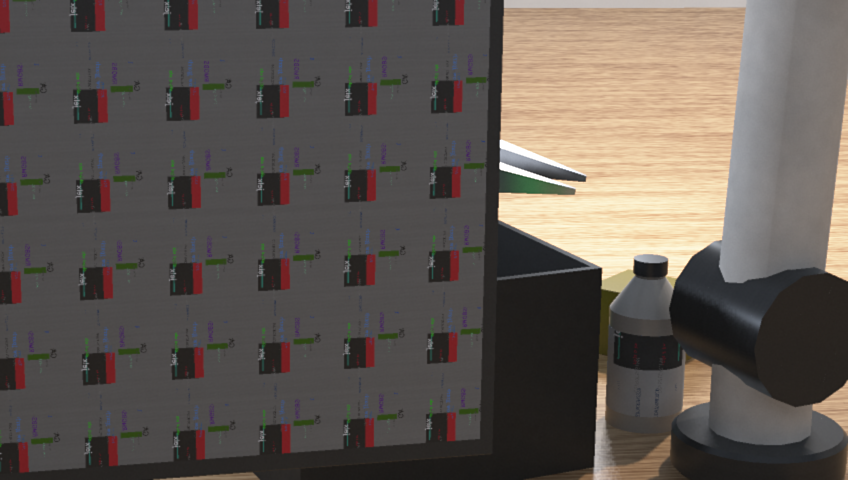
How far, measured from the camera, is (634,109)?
10.150 feet

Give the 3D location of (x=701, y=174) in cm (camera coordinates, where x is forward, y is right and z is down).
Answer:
(258.4, 40.1, -9.5)

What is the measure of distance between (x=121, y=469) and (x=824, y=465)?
0.58m

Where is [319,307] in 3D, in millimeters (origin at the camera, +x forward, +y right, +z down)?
(1128, -66, 43)

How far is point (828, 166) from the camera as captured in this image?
138.6 cm

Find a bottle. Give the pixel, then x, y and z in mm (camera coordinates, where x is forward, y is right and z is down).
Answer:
[644,353], at (1530, 189, 97)

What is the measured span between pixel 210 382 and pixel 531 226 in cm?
117.9

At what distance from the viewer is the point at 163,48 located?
3.493 ft

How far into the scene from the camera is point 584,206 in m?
2.38

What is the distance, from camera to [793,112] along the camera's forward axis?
4.480 feet

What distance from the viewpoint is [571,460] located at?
1.46 metres

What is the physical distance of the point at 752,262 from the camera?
55.08 inches

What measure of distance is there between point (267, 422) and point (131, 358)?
0.319 feet

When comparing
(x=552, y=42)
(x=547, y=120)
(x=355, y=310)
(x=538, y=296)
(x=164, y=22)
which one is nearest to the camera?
(x=164, y=22)

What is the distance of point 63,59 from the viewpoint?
1.05 meters

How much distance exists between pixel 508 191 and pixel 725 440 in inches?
18.92

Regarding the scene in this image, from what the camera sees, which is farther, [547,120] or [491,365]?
[547,120]

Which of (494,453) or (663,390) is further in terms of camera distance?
(663,390)
